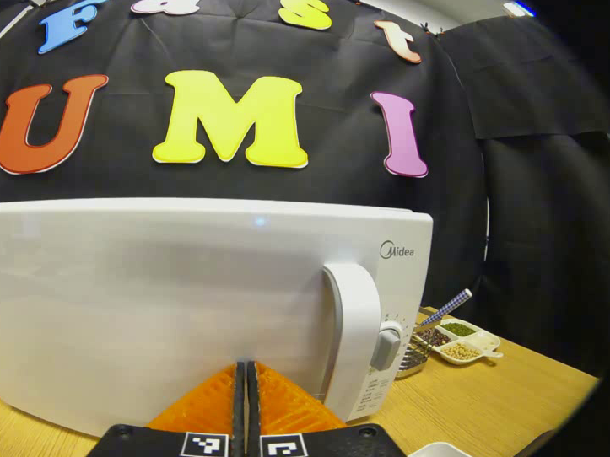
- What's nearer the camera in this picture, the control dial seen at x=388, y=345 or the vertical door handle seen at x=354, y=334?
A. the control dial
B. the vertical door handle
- B
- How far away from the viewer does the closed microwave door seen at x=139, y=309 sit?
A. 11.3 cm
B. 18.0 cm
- A
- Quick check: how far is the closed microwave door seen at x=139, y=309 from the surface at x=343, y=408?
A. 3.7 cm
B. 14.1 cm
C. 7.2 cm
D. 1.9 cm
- B
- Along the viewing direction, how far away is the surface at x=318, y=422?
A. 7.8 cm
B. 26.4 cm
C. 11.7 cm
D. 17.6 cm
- A
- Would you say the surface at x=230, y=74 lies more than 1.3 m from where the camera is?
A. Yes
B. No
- B
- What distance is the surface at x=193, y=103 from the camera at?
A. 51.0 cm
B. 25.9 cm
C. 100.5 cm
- A
